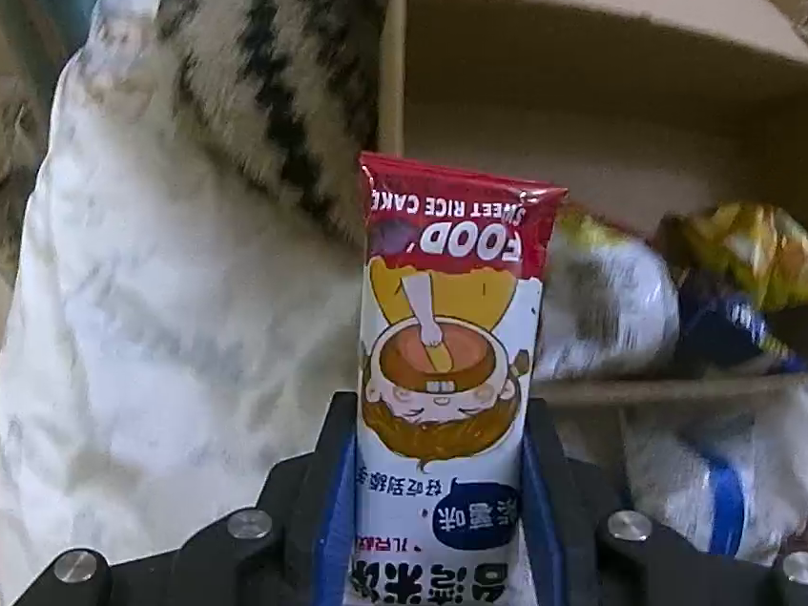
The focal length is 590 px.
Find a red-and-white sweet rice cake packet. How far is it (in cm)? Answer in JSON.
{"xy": [446, 379], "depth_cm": 10.4}
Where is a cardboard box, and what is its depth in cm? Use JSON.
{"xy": [623, 64], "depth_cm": 30.8}
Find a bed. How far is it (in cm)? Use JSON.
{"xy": [165, 322], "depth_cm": 29.7}
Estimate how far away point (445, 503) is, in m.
0.10
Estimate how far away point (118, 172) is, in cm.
35.6
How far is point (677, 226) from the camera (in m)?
0.35
